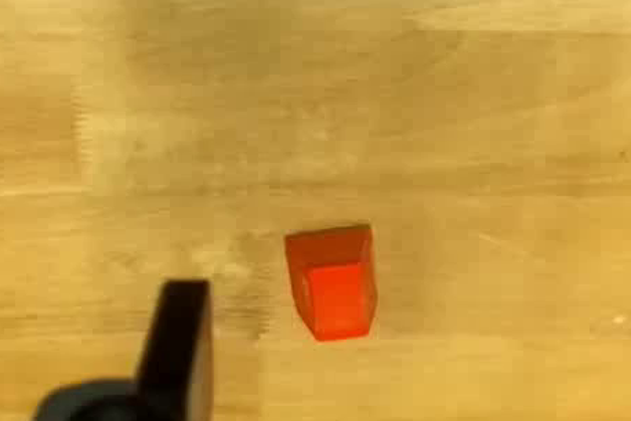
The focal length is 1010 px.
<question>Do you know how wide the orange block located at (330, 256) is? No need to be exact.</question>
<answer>About 4 cm across.</answer>
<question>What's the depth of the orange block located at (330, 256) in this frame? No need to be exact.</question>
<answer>I'd estimate 45 cm.</answer>
